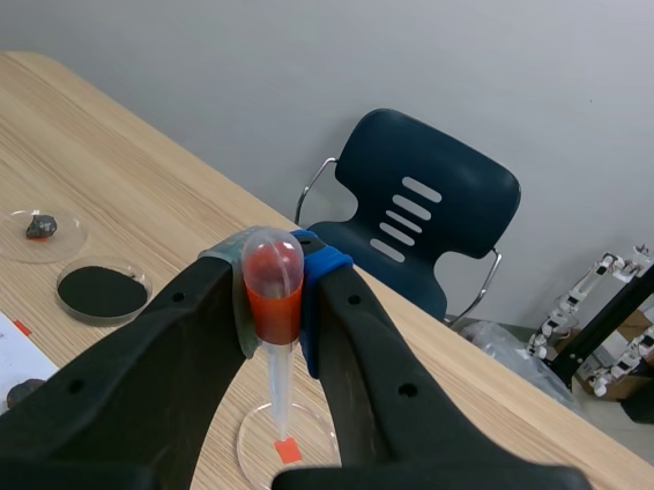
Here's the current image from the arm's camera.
Distance between the spot at pixel [487, 96] and the dropper @ [275, 343] please
Measure in centimeters.
127.7
How far off is the spot at pixel [411, 473] from whoever took this picture? Measure in centimeters.
4.5
I need to know: is the dropper @ [275, 343] over 4.4 cm from the camera?
Yep
Which is farther from the spot the photo was taken from, the spot at pixel [216, 311] or the spot at pixel [428, 254]?
spot at pixel [428, 254]
In this image, is the spot at pixel [430, 231] over 80 cm away from the camera?
Yep
What depth does the camera see the spot at pixel [487, 96] at? Measure in centimeters.
122.4
I'd like the distance from the camera to the spot at pixel [511, 132]. Measure in centimeters.
129.9
